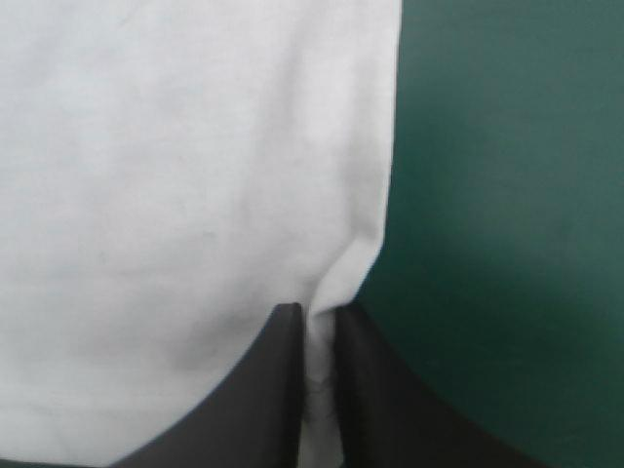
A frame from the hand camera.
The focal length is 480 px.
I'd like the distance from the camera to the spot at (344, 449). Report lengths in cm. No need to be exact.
10 cm

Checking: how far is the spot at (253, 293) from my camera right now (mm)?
124 mm

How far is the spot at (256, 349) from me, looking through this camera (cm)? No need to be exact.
9 cm

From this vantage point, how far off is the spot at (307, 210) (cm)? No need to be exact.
12 cm

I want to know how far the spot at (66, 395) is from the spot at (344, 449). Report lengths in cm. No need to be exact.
8 cm

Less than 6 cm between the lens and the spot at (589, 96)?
No

